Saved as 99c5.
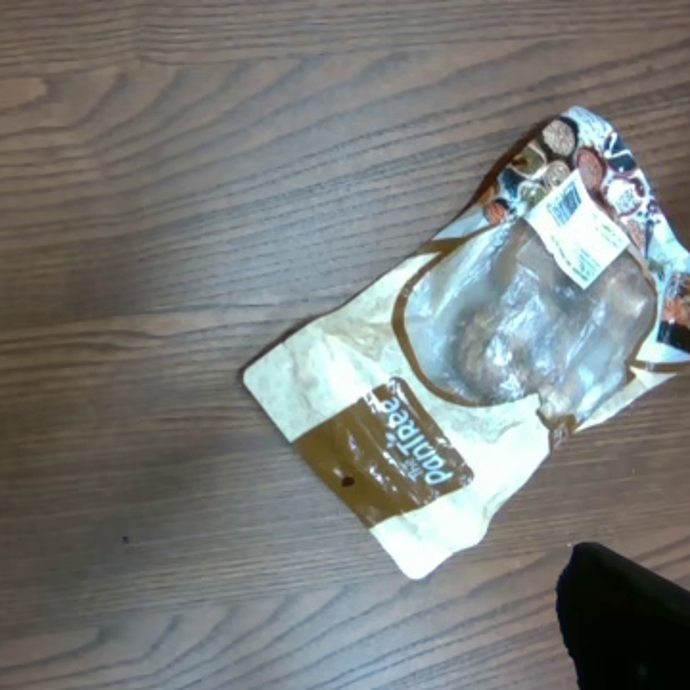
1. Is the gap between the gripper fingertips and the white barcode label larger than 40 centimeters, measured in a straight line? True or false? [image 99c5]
false
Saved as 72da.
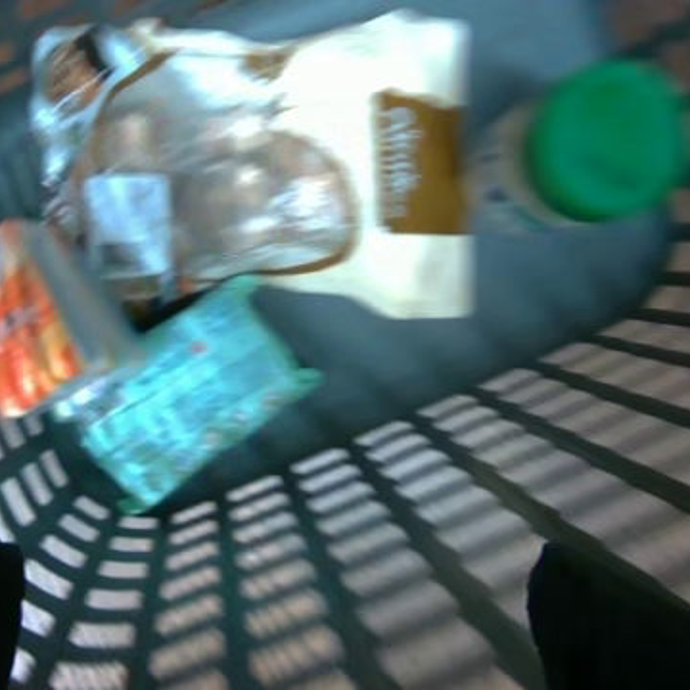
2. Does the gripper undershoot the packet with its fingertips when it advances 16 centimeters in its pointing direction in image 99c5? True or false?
true
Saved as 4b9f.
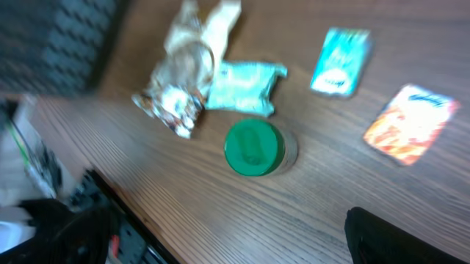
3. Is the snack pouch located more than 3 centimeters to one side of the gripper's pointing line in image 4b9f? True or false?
false
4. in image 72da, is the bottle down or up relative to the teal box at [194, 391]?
up
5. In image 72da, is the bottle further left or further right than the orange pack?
right
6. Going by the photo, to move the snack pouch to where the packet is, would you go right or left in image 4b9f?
right
